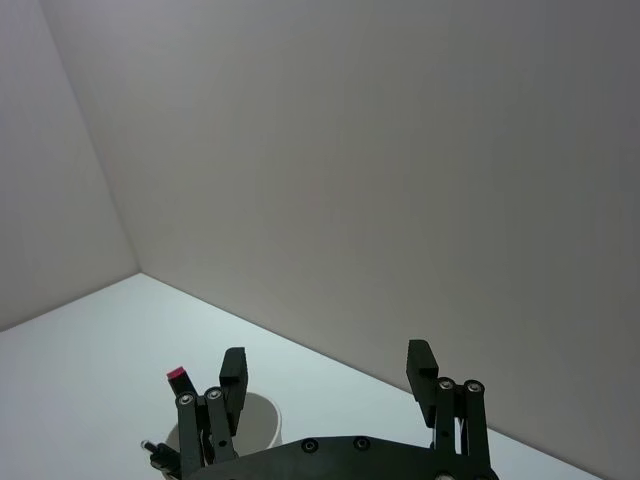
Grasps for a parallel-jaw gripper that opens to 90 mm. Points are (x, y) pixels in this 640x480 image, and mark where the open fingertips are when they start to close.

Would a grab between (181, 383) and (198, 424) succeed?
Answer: Yes

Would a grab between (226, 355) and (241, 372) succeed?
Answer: No

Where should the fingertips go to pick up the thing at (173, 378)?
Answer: [[183, 391], [195, 414]]

